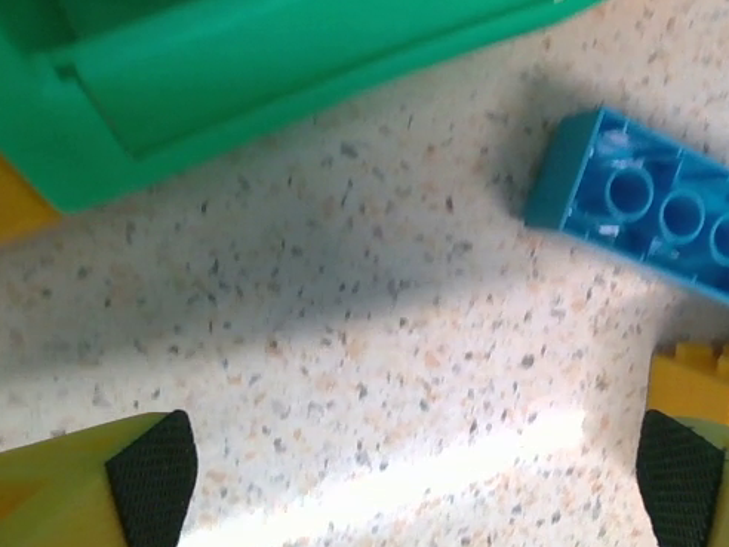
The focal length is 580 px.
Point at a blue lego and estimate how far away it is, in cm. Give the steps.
Position in the image: (618, 186)
Opposite edges: (644, 262), (689, 149)
Size in pixels = sqrt((689 - 644)^2 + (262 - 149)^2) = 122 px
Real size: about 3.0 cm
Distance = focal length * real size / size in pixels = 580 * 3.0 / 122 = 14.3 cm
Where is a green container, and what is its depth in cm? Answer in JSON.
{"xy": [104, 79], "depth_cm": 8.7}
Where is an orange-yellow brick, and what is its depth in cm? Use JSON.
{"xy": [703, 383], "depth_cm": 14.7}
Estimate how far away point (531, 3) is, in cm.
11.6
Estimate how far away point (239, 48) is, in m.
0.095
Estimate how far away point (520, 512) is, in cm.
16.0
